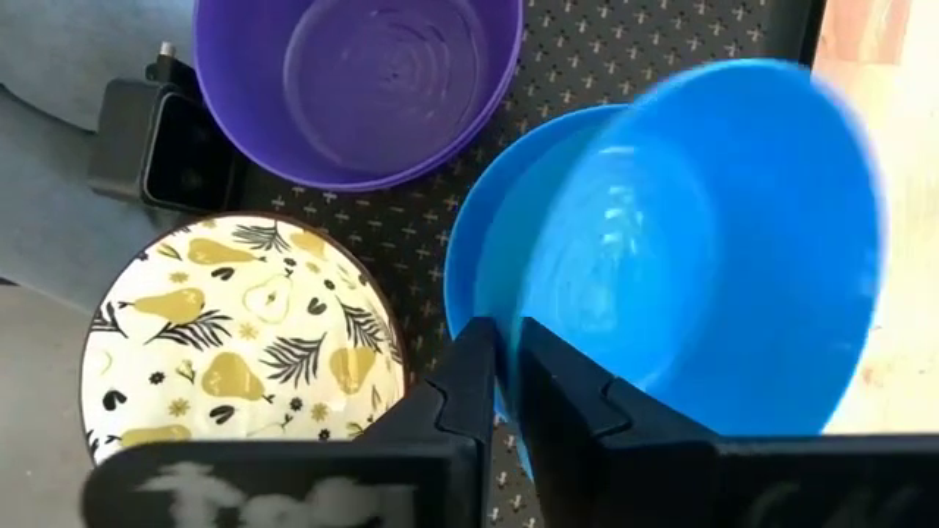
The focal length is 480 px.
- If the camera had to dodge the bright blue mini bowl near column 704, row 250, which way should it dodge, right or left?
[a] right
[b] left
- b
- Suppose the image were accidentally flipped left-to-right. On which side of centre would the small black block near column 162, row 140 then be, left or right?
[a] left
[b] right
- b
